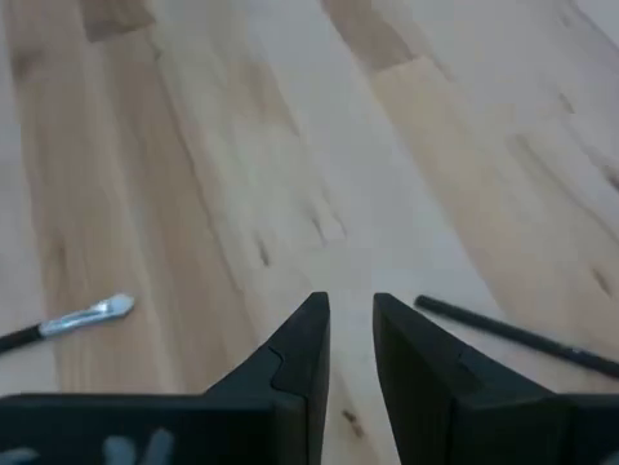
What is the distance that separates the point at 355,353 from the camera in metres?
0.165

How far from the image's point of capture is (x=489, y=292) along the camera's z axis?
17.2 centimetres

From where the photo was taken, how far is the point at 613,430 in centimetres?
3.6

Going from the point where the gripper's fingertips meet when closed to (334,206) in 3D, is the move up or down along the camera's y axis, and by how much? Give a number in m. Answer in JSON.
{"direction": "up", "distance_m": 0.031}

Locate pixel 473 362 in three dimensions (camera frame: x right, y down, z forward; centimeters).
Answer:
(2.7, 2.1, 6.8)

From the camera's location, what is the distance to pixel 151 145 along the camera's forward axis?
20.7cm

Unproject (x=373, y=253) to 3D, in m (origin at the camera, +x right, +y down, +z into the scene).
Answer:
(0.028, 0.009, 0.181)

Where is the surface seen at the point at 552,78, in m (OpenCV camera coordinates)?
(0.125, -0.079, 0.214)

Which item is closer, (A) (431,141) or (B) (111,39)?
(A) (431,141)

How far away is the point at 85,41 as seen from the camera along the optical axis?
23.6cm

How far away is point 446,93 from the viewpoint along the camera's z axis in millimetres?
213

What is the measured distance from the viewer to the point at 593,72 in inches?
8.46

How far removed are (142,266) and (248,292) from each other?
0.049 metres

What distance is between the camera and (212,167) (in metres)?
0.201

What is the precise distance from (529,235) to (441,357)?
5.32 inches

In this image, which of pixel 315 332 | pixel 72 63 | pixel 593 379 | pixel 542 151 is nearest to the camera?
pixel 315 332

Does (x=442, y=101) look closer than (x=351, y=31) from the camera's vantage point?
Yes

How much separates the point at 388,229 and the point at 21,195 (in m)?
0.174

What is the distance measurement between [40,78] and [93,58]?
30 mm

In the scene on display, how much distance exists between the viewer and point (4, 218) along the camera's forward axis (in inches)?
7.63

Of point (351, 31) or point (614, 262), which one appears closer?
point (614, 262)

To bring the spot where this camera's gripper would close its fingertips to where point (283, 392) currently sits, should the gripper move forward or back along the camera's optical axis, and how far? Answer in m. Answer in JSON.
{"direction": "back", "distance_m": 0.050}

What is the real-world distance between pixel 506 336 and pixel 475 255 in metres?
0.035

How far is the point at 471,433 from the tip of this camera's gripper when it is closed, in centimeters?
5.6

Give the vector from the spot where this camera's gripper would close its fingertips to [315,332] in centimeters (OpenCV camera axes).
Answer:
(-1.0, 0.0, -2.8)

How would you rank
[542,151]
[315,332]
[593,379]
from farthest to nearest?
[542,151] → [593,379] → [315,332]

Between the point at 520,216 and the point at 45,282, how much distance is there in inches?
8.28
